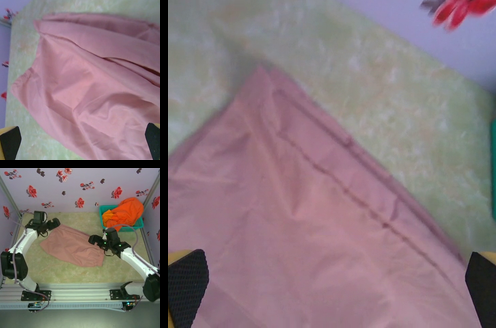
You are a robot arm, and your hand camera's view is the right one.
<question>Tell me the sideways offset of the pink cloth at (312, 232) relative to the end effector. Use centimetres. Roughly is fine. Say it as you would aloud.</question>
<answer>Three centimetres left.</answer>
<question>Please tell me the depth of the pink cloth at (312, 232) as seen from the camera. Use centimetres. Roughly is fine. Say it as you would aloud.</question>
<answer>Thirty centimetres.</answer>
